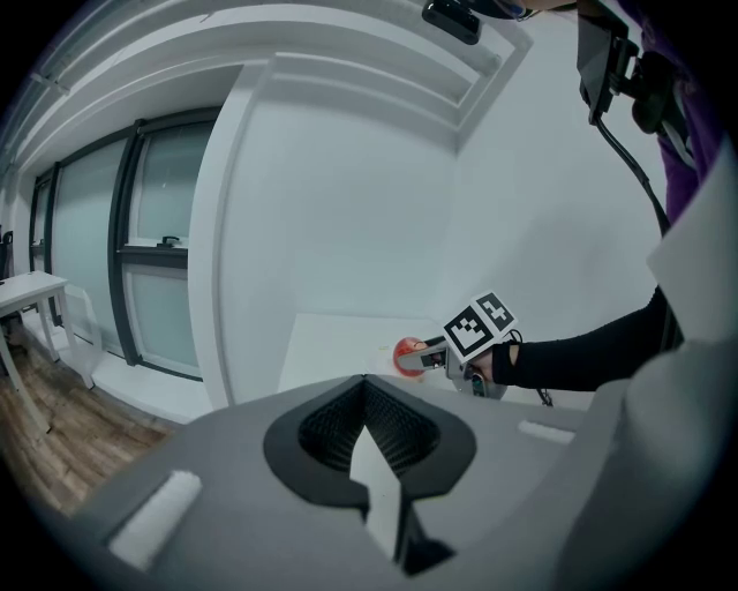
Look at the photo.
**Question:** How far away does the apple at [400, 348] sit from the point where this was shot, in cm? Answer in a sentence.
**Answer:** Looking through the camera, the apple at [400, 348] is about 33.7 centimeters away.

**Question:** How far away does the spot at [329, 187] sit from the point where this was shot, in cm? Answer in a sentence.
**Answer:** Looking through the camera, the spot at [329, 187] is about 57.3 centimeters away.

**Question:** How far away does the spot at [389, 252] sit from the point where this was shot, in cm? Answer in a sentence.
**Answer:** Looking through the camera, the spot at [389, 252] is about 69.3 centimeters away.

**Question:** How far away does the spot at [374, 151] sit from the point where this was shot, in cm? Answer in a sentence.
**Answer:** Looking through the camera, the spot at [374, 151] is about 57.5 centimeters away.

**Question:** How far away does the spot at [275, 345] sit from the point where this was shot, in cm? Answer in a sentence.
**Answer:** Looking through the camera, the spot at [275, 345] is about 65.8 centimeters away.

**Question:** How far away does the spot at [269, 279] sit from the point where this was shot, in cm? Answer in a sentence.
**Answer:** Looking through the camera, the spot at [269, 279] is about 59.7 centimeters away.

